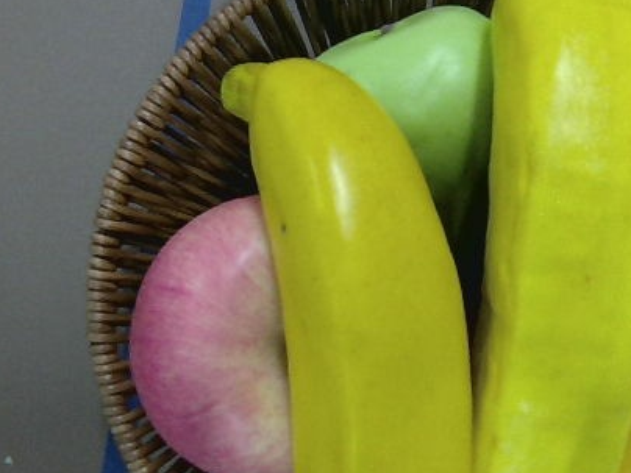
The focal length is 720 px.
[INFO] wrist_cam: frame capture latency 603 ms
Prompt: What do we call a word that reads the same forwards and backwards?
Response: A word that reads the same both ways is called a palindrome.

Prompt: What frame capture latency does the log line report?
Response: The log line reports a frame capture latency of 603 ms.

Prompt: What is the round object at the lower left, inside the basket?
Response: A pink apple

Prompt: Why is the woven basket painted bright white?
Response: The basket isn't white; it is brown.

Prompt: Would you say the wicker basket at x=164, y=203 lies more than 200 mm from where the camera is?
Response: yes

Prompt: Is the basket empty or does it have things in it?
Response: The basket has things in it.

Prompt: How far does the green fruit at x=430, y=78 lie from the point of view of this shot? Reply in plain English.
Response: Its depth is about 197 mm.

